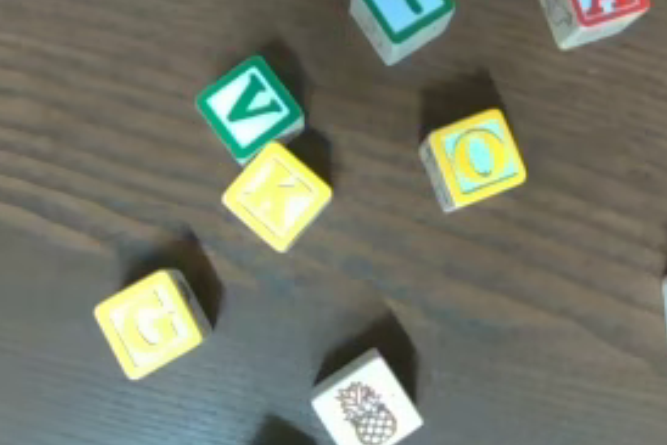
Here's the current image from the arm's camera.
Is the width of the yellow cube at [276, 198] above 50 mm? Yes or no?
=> no
